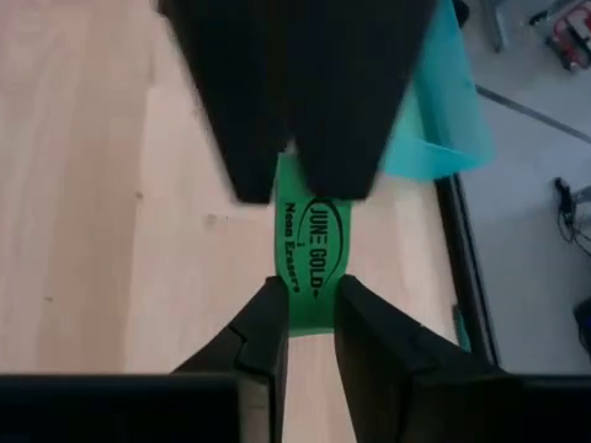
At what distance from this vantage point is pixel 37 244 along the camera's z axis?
0.22 metres

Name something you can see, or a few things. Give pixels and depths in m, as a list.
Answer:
- small green rubber eraser block (313, 246): 0.100 m

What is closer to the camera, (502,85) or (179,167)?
(179,167)

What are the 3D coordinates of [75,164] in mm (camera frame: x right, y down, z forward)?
(-143, -37, 250)

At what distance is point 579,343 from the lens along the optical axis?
2028 millimetres

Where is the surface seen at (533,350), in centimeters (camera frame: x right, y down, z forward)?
(106.5, 57.8, 184.5)

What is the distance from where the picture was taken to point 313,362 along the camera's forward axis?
0.958 ft

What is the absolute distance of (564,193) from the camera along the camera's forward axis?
2436 millimetres

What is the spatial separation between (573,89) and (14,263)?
3.72 m

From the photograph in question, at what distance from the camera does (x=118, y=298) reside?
9.33 inches

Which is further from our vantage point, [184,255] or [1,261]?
[184,255]

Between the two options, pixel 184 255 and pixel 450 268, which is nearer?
pixel 184 255

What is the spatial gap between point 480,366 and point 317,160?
40 millimetres

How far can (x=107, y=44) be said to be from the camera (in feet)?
0.95

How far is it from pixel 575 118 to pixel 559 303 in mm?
1538

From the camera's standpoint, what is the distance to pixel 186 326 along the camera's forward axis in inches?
9.96

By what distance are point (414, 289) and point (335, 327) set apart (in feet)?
0.95

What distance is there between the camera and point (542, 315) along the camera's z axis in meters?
1.97
